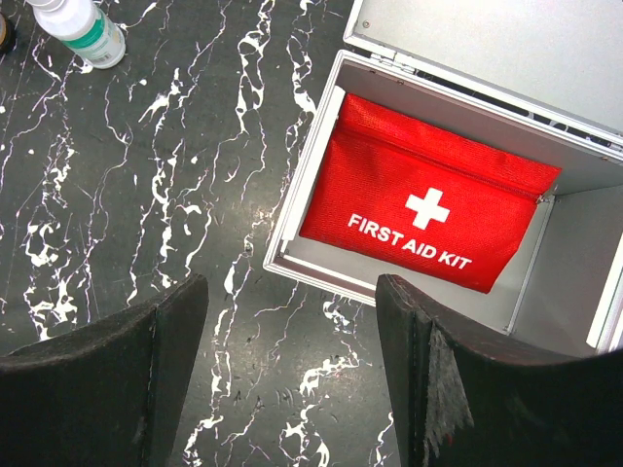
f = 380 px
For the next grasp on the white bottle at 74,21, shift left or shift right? left
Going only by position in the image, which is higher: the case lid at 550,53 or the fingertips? the case lid at 550,53
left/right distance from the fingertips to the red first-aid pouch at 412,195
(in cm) 9.6 cm right
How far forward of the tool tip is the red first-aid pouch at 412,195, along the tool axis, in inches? 6.0 in
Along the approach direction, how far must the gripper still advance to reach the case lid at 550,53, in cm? 18.9 cm
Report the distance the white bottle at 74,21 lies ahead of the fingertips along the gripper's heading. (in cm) 24.4 cm
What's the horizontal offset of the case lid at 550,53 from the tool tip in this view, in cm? 18.2 cm right
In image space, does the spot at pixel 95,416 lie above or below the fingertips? below
